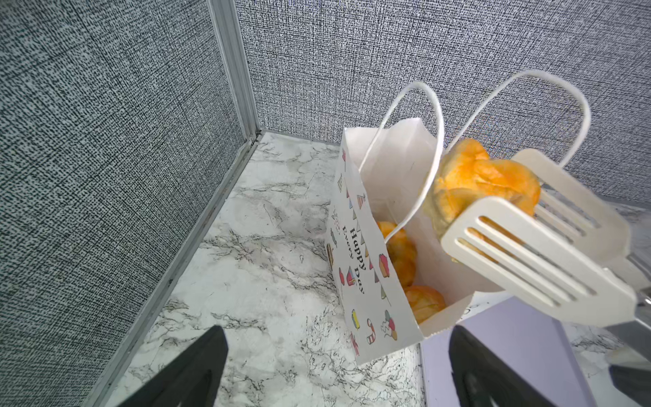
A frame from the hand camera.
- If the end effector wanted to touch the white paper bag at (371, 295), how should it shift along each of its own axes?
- right: 39 mm / down: 90 mm / forward: 107 mm
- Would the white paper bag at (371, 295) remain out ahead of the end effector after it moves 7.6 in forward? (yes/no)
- no
